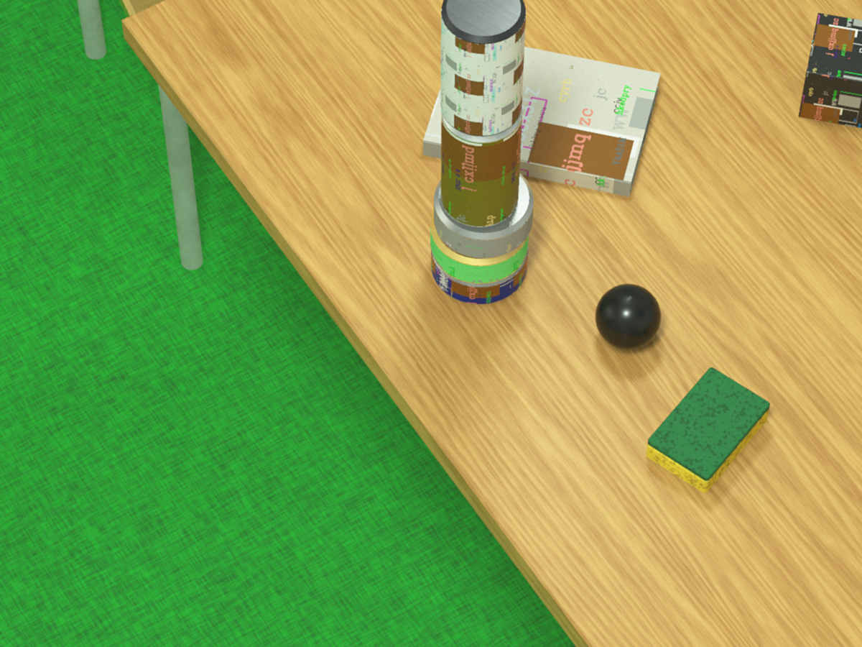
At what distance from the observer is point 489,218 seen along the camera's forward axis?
7.372ft

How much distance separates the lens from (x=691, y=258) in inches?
93.42

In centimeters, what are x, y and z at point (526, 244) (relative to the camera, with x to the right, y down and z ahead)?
(8.3, -6.9, 231.2)

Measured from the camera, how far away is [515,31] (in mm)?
2068

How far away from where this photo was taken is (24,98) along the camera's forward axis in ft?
11.73

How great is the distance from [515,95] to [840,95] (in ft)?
1.38

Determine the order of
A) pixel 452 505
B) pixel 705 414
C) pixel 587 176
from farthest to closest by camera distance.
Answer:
1. pixel 452 505
2. pixel 587 176
3. pixel 705 414

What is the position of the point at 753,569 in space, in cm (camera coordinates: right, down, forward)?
(26.4, 20.1, 219.3)

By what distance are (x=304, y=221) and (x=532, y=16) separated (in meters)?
0.32

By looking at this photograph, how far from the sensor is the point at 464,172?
7.218 ft

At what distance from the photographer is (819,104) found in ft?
8.01

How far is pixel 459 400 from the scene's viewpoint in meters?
2.29

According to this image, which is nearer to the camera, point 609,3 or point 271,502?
point 609,3

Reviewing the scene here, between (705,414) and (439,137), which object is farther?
(439,137)

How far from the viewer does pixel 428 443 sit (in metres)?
2.29

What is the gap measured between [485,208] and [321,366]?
112.0 centimetres

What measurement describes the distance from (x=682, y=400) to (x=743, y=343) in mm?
99
